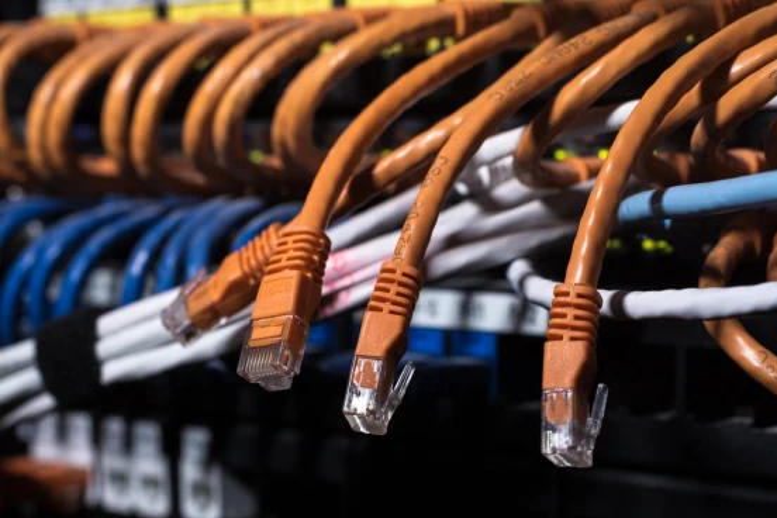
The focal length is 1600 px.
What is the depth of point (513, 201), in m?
0.390
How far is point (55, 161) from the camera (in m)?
0.472
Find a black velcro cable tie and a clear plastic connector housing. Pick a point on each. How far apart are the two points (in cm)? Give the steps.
Black velcro cable tie: at (71, 359), depth ≈ 42.0 cm
Clear plastic connector housing: at (570, 427), depth ≈ 33.1 cm
Offset in the image plane ≈ 13.1 cm
Depth offset = 42.0 - 33.1 = 8.9 cm
Distance = √(offset in the image plane² + depth offset²) = √(13.1² + 8.9²) = 15.8 cm
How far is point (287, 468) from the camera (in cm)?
45.4
